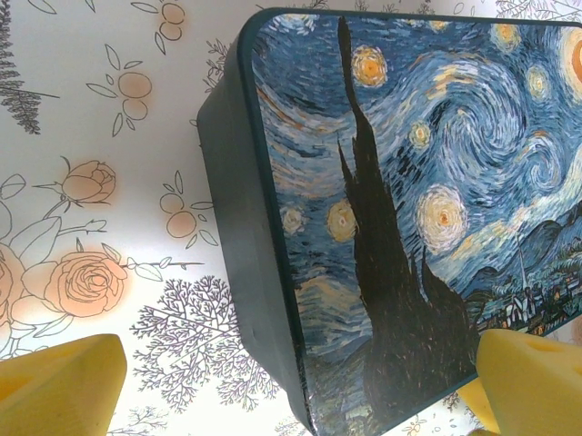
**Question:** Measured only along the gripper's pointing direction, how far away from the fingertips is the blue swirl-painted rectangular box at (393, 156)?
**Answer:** approximately 38 mm

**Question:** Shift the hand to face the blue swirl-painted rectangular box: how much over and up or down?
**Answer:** 29 mm to the right and 41 mm up

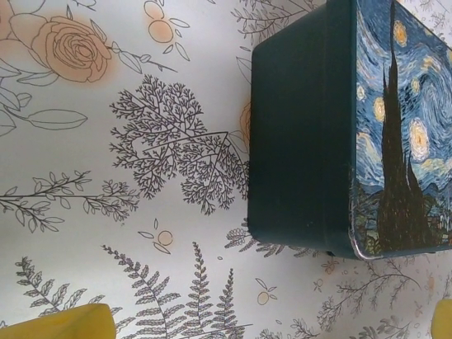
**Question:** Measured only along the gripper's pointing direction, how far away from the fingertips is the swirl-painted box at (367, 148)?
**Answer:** approximately 66 mm

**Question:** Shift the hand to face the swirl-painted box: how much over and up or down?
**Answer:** 42 mm to the right and 31 mm up

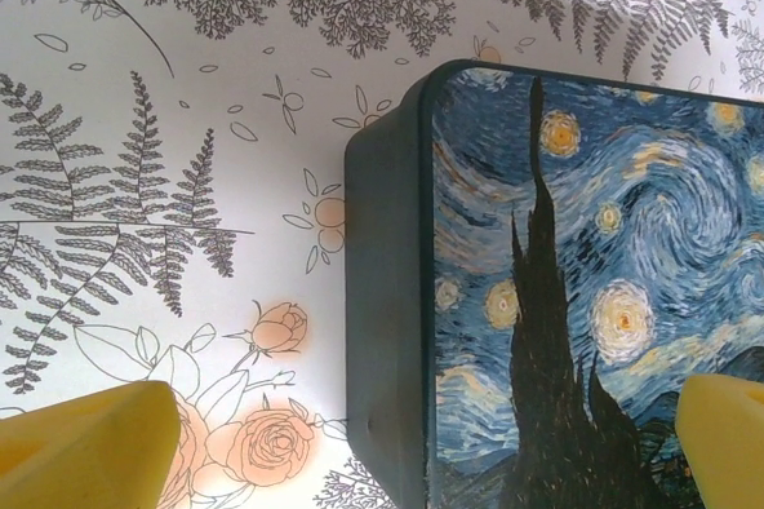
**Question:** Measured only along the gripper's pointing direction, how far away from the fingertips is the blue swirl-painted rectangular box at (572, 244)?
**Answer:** approximately 47 mm

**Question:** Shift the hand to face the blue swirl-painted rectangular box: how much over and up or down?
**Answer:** 39 mm to the right and 7 mm up

